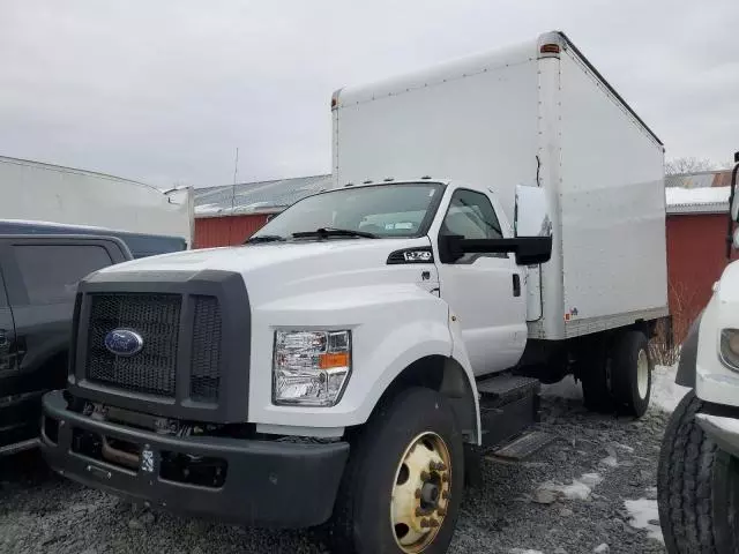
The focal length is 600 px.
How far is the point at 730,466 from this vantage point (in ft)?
8.29

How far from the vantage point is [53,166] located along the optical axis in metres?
9.98

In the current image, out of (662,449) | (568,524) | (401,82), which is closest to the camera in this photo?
(662,449)

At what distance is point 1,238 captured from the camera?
4.18m

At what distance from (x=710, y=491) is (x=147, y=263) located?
2897 millimetres

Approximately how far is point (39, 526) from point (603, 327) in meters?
4.76

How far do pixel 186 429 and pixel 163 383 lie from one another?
0.24 metres

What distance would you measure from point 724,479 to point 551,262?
2.44m

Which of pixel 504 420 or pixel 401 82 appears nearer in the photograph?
pixel 504 420

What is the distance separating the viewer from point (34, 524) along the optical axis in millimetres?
3621

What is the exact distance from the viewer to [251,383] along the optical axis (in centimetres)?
251

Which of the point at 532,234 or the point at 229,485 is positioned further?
the point at 532,234

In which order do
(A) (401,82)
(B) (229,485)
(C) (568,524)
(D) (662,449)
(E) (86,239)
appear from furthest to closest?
(A) (401,82) → (E) (86,239) → (C) (568,524) → (D) (662,449) → (B) (229,485)

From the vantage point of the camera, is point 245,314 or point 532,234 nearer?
point 245,314

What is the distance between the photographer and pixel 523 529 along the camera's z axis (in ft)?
11.9

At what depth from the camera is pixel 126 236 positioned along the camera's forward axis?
7367 millimetres

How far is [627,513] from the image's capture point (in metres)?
3.93

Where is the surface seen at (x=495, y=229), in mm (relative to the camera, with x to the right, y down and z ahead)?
(941, -357, 4441)

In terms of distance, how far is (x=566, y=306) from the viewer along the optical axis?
486 cm

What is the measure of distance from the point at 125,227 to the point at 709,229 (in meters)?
12.4

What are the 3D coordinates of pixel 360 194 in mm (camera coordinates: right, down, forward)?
(-63, -599, 4332)

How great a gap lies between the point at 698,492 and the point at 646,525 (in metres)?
1.26

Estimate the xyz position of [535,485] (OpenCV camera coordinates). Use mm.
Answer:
(1229, 1546, 4426)
